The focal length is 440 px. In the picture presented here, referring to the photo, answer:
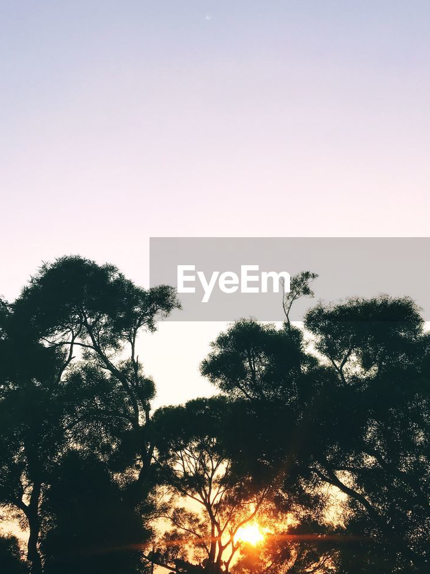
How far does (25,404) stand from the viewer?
957 inches

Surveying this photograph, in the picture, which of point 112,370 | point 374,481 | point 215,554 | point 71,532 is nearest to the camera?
point 374,481

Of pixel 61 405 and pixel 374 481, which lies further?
pixel 61 405

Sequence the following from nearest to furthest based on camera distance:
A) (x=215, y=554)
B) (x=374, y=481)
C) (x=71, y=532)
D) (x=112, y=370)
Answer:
(x=374, y=481) → (x=71, y=532) → (x=112, y=370) → (x=215, y=554)

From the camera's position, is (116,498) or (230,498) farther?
(230,498)

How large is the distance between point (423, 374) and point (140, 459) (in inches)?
656

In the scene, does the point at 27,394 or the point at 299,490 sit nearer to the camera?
the point at 299,490

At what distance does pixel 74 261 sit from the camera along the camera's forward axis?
29.5 m

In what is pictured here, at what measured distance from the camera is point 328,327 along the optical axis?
77.3 ft

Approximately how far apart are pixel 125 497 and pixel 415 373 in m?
16.8

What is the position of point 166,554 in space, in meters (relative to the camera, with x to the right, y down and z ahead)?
(-3.07, 17.16, 28.58)

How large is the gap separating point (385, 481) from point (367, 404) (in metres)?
3.17

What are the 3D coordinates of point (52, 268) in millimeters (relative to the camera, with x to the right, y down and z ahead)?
(-10685, -1175, 29382)

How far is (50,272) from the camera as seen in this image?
2931cm

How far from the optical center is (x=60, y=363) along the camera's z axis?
28.7 meters

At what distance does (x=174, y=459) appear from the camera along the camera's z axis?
33.1 meters

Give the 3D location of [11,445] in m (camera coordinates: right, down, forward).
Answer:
(-10.78, 8.46, 23.99)

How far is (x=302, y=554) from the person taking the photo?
27.2 metres

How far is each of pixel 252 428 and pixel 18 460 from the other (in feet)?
42.3

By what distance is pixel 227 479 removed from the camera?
3264cm

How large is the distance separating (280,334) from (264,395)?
3354 millimetres

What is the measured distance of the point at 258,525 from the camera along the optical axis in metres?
26.8

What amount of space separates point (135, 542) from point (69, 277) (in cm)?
1600
